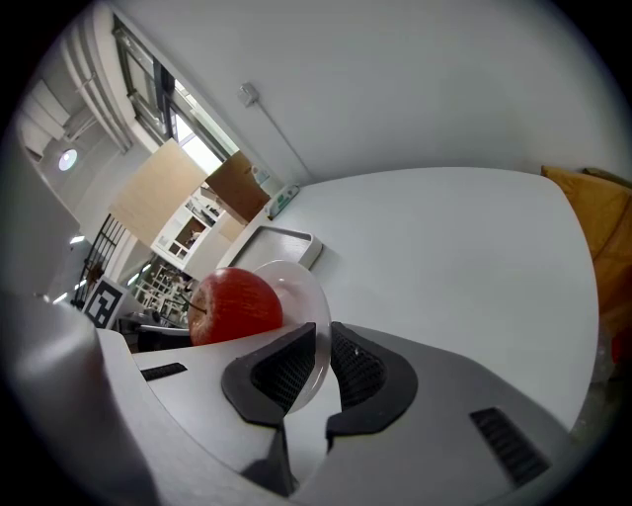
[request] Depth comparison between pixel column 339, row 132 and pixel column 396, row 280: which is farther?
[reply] Pixel column 339, row 132
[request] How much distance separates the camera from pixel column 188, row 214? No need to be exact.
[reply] Approximately 2568 mm
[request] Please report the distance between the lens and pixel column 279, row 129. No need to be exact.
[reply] Approximately 553 mm
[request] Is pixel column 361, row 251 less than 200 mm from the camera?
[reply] No
